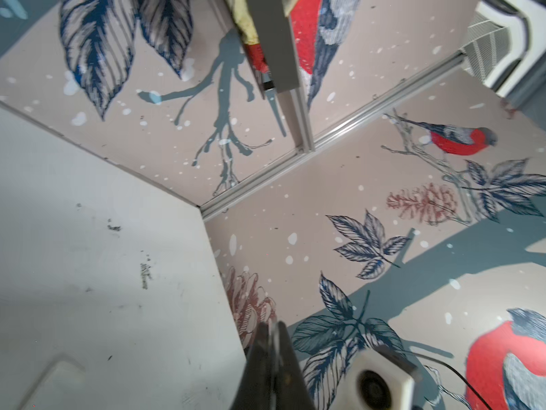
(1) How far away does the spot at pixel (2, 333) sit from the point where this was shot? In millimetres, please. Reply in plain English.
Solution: The spot at pixel (2, 333) sits 213 mm from the camera.
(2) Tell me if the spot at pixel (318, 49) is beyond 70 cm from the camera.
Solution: Nope.
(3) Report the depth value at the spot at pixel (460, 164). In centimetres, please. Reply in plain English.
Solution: The spot at pixel (460, 164) has a depth from the camera of 63.3 cm.
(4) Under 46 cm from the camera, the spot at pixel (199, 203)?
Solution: Nope.
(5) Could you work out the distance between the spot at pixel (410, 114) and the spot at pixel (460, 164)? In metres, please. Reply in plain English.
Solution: A string stretched from the spot at pixel (410, 114) to the spot at pixel (460, 164) would measure 0.199 m.
